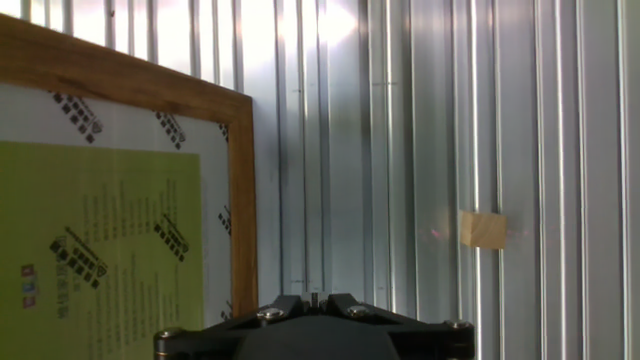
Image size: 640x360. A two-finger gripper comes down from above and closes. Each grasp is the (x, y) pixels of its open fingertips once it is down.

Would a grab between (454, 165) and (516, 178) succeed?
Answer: No

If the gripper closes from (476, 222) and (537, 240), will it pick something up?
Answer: No

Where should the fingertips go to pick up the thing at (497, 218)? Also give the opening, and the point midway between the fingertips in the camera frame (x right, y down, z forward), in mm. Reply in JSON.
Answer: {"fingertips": [[450, 226], [508, 229]], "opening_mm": 53, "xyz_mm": [145, 48, 421]}

